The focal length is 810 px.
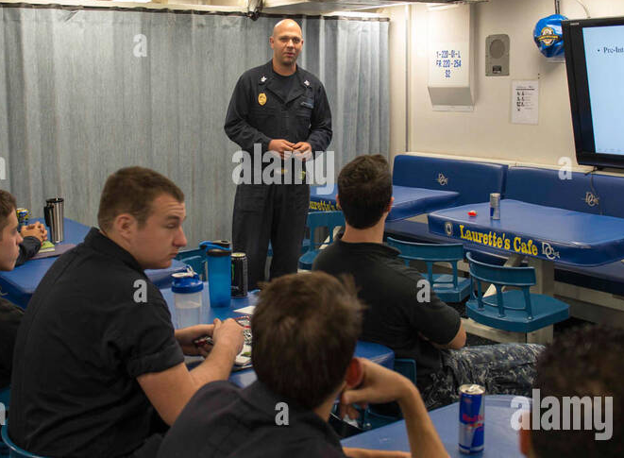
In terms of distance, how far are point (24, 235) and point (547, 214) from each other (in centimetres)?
333

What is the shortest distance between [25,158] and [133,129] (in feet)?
2.82

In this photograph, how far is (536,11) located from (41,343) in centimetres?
539

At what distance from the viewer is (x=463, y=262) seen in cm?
708

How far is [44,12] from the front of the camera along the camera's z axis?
18.5 ft

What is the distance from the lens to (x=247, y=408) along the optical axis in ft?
4.98

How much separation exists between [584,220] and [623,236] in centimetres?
57

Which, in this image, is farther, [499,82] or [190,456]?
[499,82]

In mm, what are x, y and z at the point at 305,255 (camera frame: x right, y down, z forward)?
(-45, 164, 5060)

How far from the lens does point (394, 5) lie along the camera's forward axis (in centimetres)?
723

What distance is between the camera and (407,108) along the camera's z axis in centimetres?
777

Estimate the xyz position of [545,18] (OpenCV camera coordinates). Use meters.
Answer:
(1.80, -1.63, 6.27)

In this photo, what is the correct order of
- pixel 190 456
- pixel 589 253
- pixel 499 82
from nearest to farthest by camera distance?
pixel 190 456 → pixel 589 253 → pixel 499 82

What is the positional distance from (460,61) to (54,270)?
5481 mm

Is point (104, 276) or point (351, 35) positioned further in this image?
point (351, 35)

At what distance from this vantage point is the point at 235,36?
6.57 metres

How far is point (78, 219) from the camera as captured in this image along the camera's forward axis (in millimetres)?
6026

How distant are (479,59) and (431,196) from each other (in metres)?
1.46

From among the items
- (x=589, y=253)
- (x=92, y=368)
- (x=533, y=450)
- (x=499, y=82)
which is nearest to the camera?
(x=533, y=450)

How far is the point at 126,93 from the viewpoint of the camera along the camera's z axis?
19.9 ft

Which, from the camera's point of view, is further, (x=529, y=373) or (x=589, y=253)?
(x=589, y=253)

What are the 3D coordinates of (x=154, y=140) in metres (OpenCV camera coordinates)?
(-1.24, -0.70, 6.26)

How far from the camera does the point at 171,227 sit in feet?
7.86
